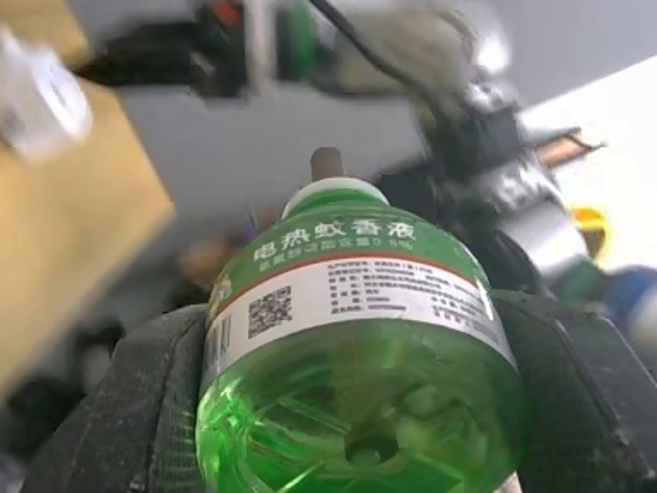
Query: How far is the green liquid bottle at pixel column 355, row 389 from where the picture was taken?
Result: 0.08 m
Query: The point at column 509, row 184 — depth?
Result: 0.41 m
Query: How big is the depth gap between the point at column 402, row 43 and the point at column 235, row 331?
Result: 0.32 m
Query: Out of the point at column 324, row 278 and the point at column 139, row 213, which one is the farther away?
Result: the point at column 139, row 213
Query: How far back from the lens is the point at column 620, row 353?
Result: 0.08 m
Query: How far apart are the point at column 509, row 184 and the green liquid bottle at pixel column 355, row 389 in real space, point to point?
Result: 0.35 m
